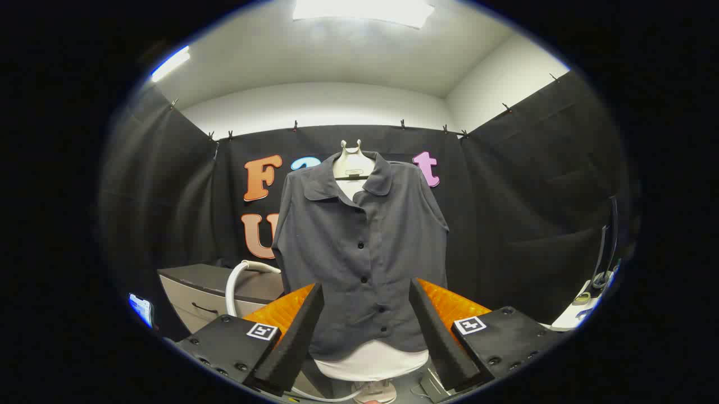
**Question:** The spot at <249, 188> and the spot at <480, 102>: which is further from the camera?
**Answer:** spot at <480, 102>

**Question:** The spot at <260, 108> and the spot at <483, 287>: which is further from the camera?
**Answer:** spot at <260, 108>

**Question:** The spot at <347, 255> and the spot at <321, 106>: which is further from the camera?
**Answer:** spot at <321, 106>

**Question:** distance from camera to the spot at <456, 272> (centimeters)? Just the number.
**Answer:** 114

